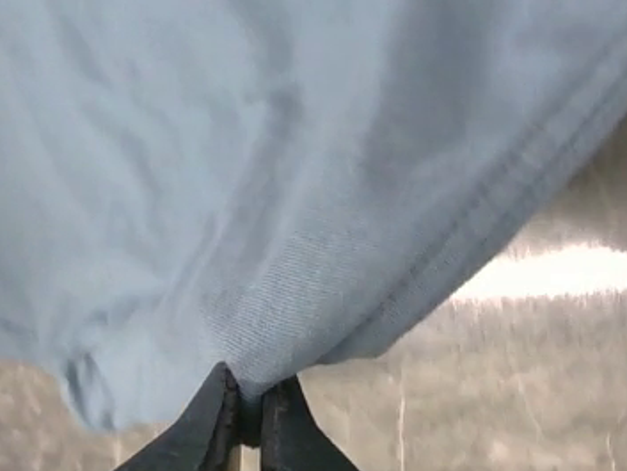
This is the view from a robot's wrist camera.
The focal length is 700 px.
What's the 3D distance the surface at (428, 324) to the surface at (620, 235)?
[A] 11.0 cm
[B] 3.8 cm
[C] 6.4 cm
[D] 2.2 cm
C
Quick one: depth of the surface at (428, 324)?
[A] 39.4 cm
[B] 22.0 cm
B
Between the surface at (453, 100) and the surface at (89, 459), what's the distance?
[A] 29.2 cm
[B] 9.5 cm
[C] 16.6 cm
A
Depth check: which is nearer the camera, the surface at (453, 100) or the surface at (89, 459)?
[A] the surface at (453, 100)
[B] the surface at (89, 459)
A
